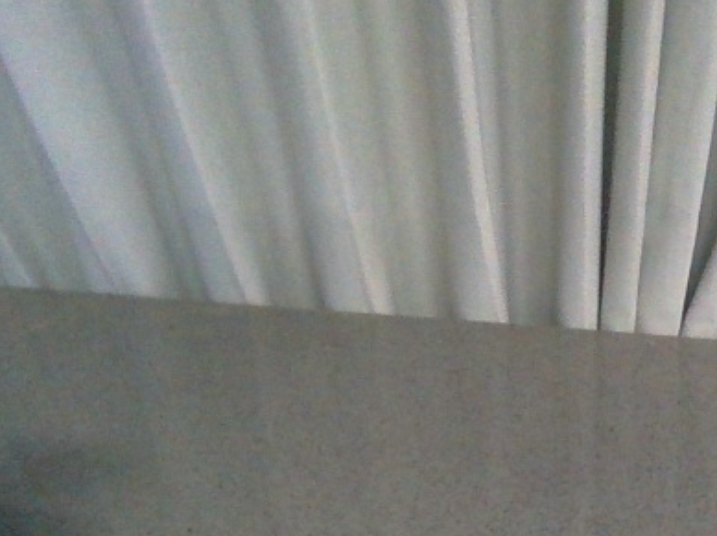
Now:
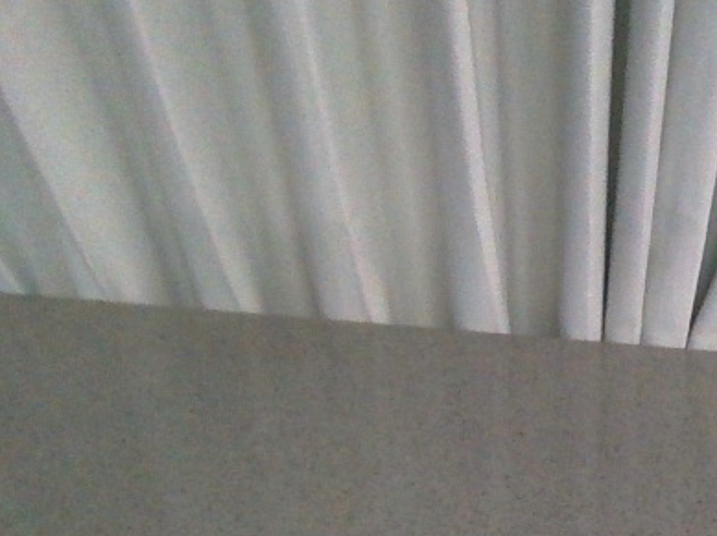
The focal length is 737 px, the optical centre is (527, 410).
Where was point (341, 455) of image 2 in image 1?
[347, 437]
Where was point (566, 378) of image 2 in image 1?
[563, 365]
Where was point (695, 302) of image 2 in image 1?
[688, 292]
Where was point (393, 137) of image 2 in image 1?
[396, 133]
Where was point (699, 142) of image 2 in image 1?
[689, 135]
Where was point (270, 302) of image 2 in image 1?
[275, 296]
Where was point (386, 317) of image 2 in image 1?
[388, 308]
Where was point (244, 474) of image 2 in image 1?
[253, 454]
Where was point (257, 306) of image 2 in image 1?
[263, 299]
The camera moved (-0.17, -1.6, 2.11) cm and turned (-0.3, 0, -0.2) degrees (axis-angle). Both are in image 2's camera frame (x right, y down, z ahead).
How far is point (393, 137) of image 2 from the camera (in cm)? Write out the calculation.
Match in image 1: (396, 133)
Lens distortion: small
With the camera's turn undone = (396, 133) rotated by (0.3, 0, 0.2) degrees = (397, 128)
Shift in y = 128 - 137 = -9 px, too small to triangulate
Estimated depth ≈ 61.7 cm
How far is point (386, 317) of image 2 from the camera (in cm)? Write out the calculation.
Match in image 1: (388, 308)
Lens distortion: small
With the camera's turn undone = (388, 308) rotated by (0.3, 0, 0.2) degrees = (388, 304)
Shift in y = 304 - 317 = -13 px
Pixels from centre = 304 - 410 = -106 px
Depth = (focal length × move down - pixels from centre × move ahead) / shift = (737 × (-1.6) - (-106) × 2.11) / (-13) = (-1179.2 - (-223.66)) / (-13) = -955.54 / (-13) = 73.5 cm
